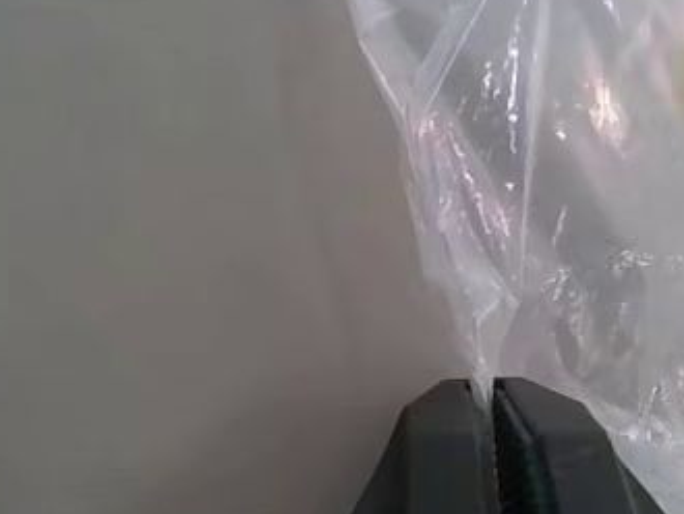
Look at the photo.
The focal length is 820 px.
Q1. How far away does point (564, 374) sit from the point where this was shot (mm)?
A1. 113 mm

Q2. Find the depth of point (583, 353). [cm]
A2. 12 cm

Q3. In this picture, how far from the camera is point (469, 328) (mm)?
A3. 107 mm

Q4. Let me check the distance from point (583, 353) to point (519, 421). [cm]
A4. 4 cm

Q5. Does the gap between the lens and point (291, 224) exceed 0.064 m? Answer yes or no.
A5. yes

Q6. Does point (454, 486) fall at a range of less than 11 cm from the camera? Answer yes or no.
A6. yes

